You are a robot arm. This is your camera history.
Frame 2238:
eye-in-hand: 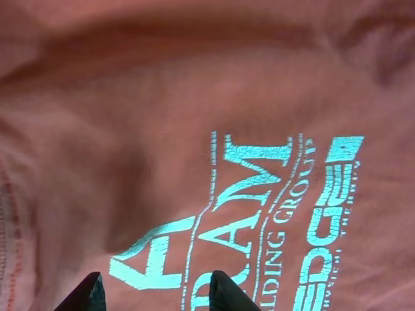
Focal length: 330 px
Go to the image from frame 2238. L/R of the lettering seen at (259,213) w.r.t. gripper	right
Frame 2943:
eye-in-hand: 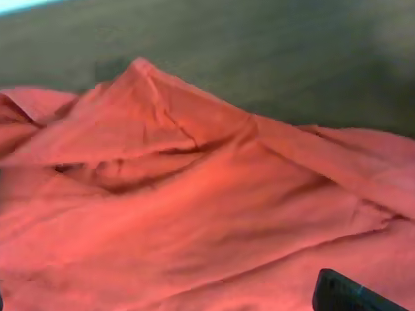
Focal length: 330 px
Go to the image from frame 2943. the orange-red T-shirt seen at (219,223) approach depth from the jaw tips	135 mm
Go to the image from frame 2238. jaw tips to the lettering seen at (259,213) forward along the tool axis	37 mm
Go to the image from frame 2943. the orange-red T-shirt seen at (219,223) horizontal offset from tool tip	46 mm to the right
